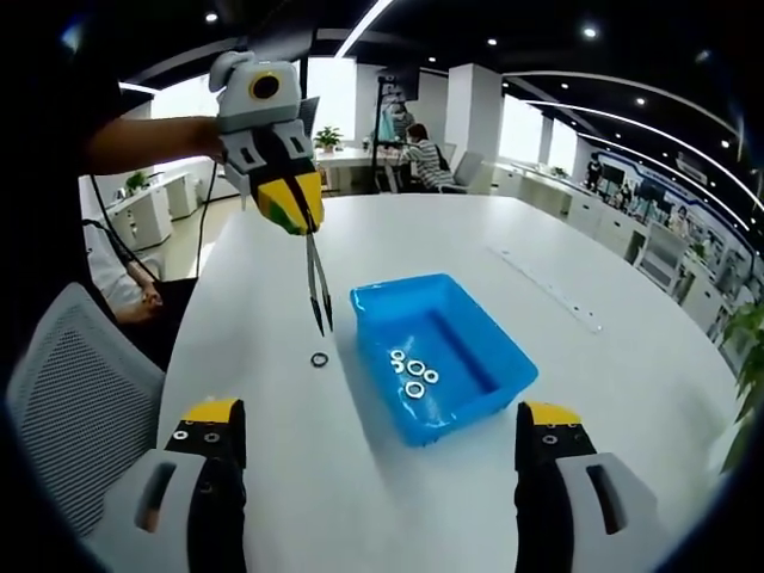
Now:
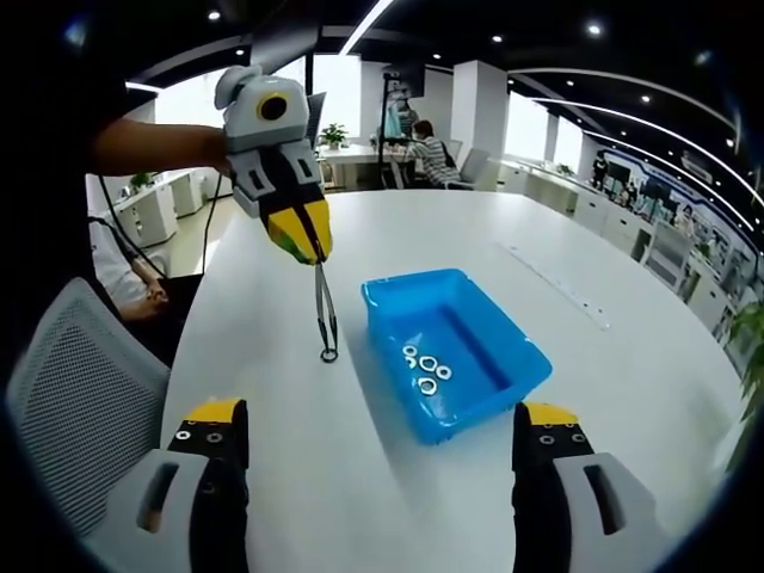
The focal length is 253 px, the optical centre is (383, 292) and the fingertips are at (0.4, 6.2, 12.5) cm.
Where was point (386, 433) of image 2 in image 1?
[373, 436]
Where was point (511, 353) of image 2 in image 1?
[498, 358]
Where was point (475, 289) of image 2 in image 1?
[463, 294]
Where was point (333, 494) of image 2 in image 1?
[322, 495]
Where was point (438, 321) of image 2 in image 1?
[427, 326]
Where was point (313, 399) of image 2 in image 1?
[303, 403]
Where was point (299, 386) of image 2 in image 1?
[289, 390]
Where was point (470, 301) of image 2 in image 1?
[459, 306]
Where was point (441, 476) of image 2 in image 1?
[428, 478]
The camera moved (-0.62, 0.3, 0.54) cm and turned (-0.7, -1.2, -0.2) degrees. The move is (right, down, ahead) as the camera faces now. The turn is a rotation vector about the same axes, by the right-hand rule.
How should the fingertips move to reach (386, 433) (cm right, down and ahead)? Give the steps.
Same point in image 1: (373, 436)
Lens distortion: too large to triangulate
Depth by eye ≈ 18.1 cm
Right of the camera ≈ 0.2 cm
Down from the camera ≈ 11.4 cm
From the fingertips = (right, down, depth) − fingertips = (0.2, 11.4, 18.1) − (0.4, 6.2, 12.5) = (-0.2, 5.2, 5.6) cm
Between the fingers? no
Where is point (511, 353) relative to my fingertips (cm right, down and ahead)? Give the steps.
Same point in image 1: (498, 358)
Lens distortion: too large to triangulate
Depth by eye ≈ 21.3 cm
Right of the camera ≈ 12.2 cm
Down from the camera ≈ 5.8 cm
From the fingertips = (right, down, depth) − fingertips = (12.2, 5.8, 21.3) − (0.4, 6.2, 12.5) = (11.8, -0.4, 8.8) cm
Between the fingers? no
